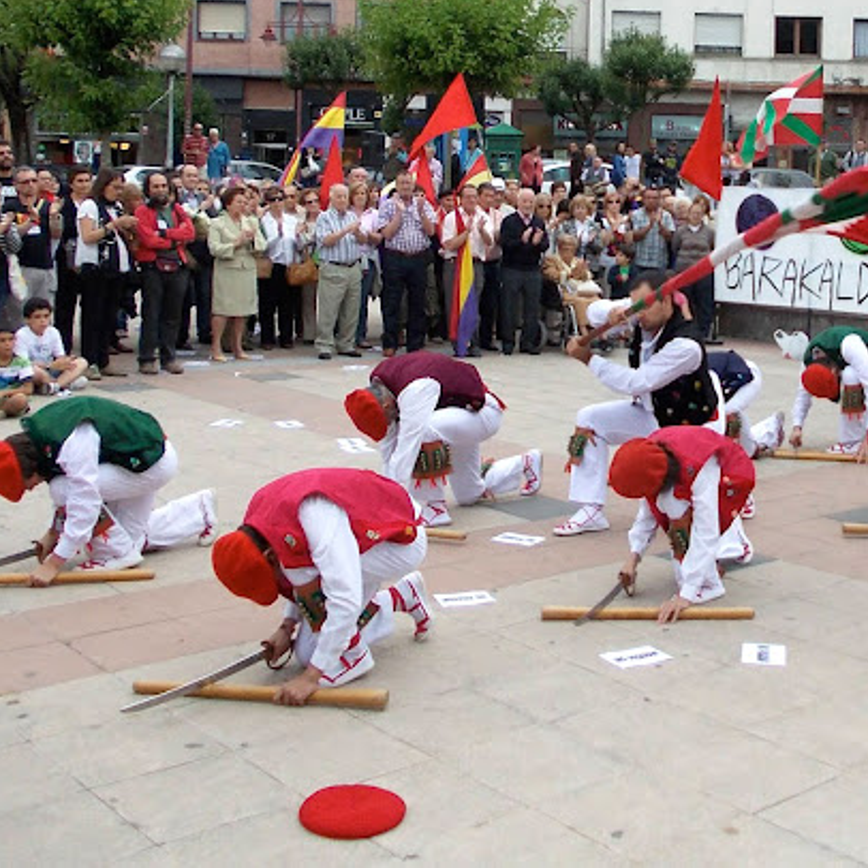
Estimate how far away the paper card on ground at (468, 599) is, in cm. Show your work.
Opposite edges: (436, 602), (493, 596)
Real span ≈ 28.1 cm
Apparent span = √((493 - 436)² + (602 - 596)²) = 57 px
Focal length ≈ 1490 px
Depth = focal length × real span / apparent span = 1490 × 28.1 / 57 = 734.5 cm
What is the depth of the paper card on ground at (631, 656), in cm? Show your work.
Opposite edges: (604, 661), (668, 653)
Real span ≈ 27.9 cm
Apparent span = √((668 - 604)² + (661 - 653)²) = 64 px
Depth = focal length × real span / apparent span = 1490 × 27.9 / 64 = 649.5 cm
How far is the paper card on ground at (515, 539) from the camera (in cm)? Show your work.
Opposite edges: (493, 536), (543, 543)
Real span ≈ 29.3 cm
Apparent span = √((543 - 493)² + (543 - 536)²) = 50 px
Depth = focal length × real span / apparent span = 1490 × 29.3 / 50 = 873.1 cm
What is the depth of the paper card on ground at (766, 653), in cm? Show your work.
Opposite edges: (740, 653), (786, 655)
Real span ≈ 20.3 cm
Apparent span = √((786 - 740)² + (655 - 653)²) = 46 px
Depth = focal length × real span / apparent span = 1490 × 20.3 / 46 = 657.5 cm
